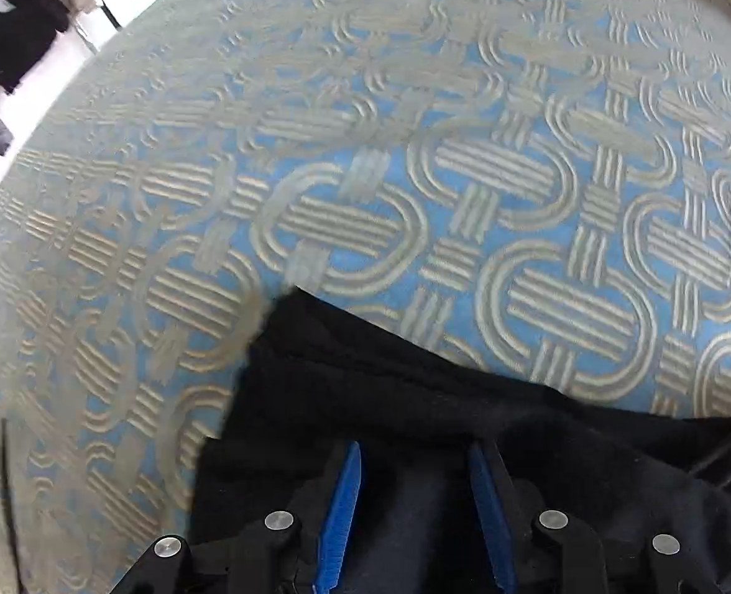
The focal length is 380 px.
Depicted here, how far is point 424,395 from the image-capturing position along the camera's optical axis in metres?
0.127

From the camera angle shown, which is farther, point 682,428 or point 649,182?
point 649,182

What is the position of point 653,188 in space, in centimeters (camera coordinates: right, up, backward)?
(14.1, 6.0, -14.8)

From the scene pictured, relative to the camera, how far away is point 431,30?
20.4 cm

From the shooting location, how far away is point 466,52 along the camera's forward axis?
19.2cm

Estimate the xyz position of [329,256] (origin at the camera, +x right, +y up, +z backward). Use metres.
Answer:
(-0.015, 0.017, -0.159)

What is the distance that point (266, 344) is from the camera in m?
0.149

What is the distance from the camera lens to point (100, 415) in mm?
156

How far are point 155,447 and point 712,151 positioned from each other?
345mm

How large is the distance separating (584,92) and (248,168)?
188 mm

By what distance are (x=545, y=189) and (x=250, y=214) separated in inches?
5.30

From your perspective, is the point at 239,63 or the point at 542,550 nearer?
the point at 542,550

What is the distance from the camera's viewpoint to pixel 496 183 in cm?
15.9

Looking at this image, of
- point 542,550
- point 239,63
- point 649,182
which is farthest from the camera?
point 239,63

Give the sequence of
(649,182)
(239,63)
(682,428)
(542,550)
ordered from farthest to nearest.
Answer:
(239,63)
(649,182)
(682,428)
(542,550)

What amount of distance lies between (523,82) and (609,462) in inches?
7.65

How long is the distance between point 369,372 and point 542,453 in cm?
6.8

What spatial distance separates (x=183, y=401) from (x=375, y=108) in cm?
16.7

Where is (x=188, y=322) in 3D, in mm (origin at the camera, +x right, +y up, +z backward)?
(-81, -9, -161)

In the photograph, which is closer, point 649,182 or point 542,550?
point 542,550

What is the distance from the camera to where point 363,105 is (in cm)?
18.6

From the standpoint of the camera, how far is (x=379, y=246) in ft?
0.516

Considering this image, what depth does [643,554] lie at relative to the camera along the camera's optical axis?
0.051 meters
